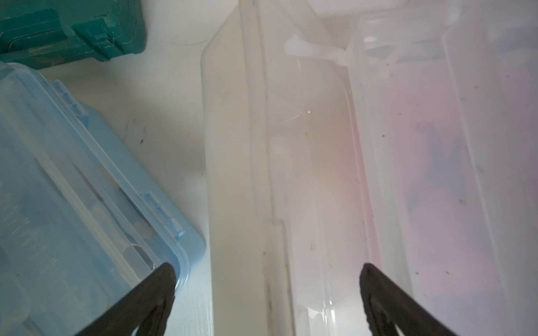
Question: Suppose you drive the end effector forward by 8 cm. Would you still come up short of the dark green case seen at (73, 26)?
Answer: Yes.

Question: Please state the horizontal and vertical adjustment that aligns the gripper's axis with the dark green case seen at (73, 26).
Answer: 22.0 cm left, then 12.5 cm up.

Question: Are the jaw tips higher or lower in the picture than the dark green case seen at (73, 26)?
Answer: Lower.

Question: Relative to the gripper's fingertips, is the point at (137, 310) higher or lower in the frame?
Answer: Lower.

